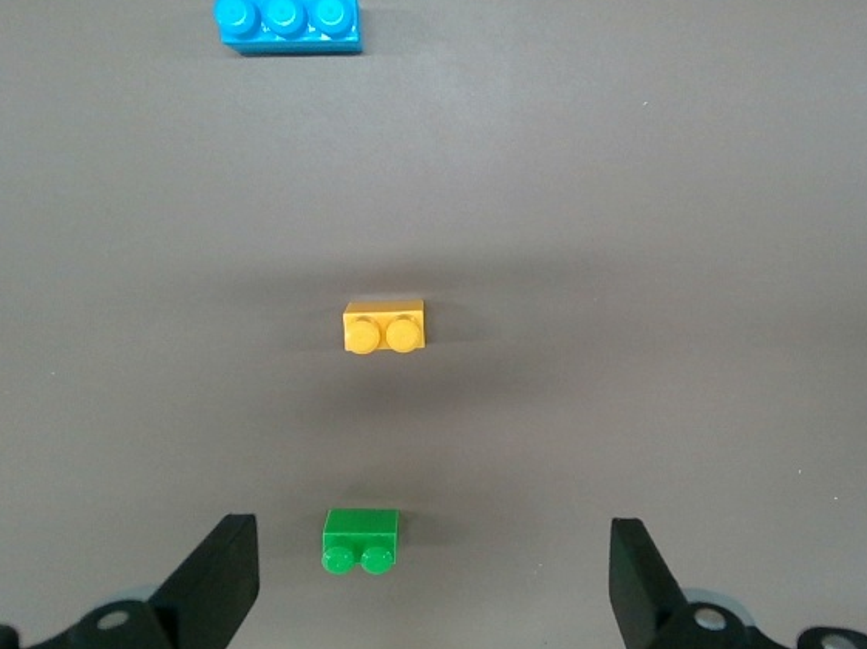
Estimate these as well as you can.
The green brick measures 63 mm across.
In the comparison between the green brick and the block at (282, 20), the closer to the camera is the block.
